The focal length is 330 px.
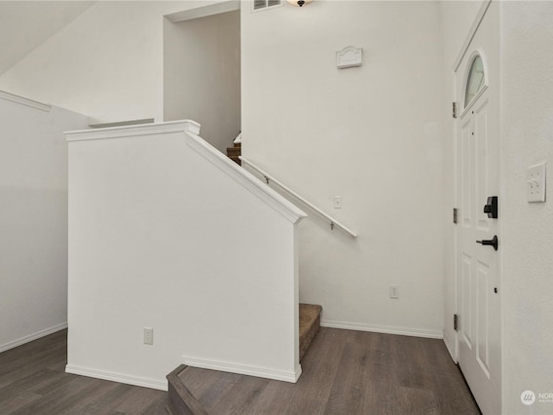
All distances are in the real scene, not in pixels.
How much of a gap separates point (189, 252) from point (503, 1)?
2.12 meters

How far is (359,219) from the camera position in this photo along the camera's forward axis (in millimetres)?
2975

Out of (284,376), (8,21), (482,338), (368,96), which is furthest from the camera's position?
(8,21)

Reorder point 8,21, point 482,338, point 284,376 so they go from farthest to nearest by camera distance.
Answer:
point 8,21, point 284,376, point 482,338

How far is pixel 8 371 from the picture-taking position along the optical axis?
2652mm

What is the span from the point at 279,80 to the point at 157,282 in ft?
7.25

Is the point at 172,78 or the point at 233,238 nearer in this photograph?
the point at 233,238

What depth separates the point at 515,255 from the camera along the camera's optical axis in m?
1.20

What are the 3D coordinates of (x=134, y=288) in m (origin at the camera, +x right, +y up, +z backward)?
(-1.03, -0.59, -2.39)

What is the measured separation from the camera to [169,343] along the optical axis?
2.29 metres

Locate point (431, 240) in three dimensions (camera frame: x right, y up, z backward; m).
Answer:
(1.34, -0.28, -2.79)

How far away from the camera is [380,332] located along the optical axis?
287 centimetres

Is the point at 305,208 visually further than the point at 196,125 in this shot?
Yes

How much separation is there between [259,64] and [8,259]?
3.11m

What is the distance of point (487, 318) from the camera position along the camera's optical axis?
5.19ft

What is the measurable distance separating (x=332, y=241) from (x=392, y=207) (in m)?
0.62

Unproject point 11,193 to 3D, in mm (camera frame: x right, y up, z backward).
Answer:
(-2562, 137, -3190)

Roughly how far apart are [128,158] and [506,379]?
8.30 feet

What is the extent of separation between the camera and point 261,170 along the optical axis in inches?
129

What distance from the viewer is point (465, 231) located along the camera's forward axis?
205 centimetres

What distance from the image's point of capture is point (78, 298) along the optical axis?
2547 millimetres

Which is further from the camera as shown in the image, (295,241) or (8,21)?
(8,21)

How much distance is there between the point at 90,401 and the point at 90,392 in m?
0.14
